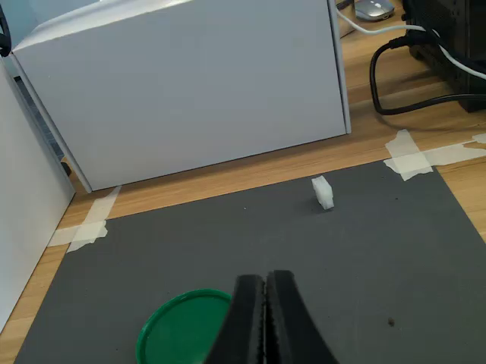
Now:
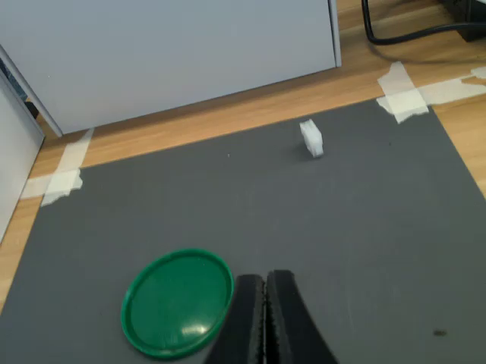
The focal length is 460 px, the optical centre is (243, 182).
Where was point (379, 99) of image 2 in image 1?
[386, 161]
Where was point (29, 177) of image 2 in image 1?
[57, 228]
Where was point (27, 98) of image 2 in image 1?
[63, 159]
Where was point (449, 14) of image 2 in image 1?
[451, 88]
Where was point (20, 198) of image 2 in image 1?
[48, 246]
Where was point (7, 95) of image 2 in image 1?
[46, 152]
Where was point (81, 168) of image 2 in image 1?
[107, 220]
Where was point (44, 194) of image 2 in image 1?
[70, 242]
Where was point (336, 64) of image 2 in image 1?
[346, 131]
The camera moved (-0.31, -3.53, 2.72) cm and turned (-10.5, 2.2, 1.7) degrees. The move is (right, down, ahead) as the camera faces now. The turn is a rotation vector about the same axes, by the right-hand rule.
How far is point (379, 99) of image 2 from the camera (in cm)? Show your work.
Same point in image 1: (386, 161)
Lens distortion: small
Without the rotation = (386, 161) rotated by (10.5, -2.2, -1.7) degrees = (368, 71)
Parallax in y = 71 - 99 = -28 px
Pixels from centre = 71 - 182 = -111 px
Depth = (focal length * move down - pixels from centre * move ahead) / parallax = (460 * (-3.53) - (-111) * 2.72) / (-28) = (-1623.8 - (-301.92)) / (-28) = -1321.88 / (-28) = 47.2 cm
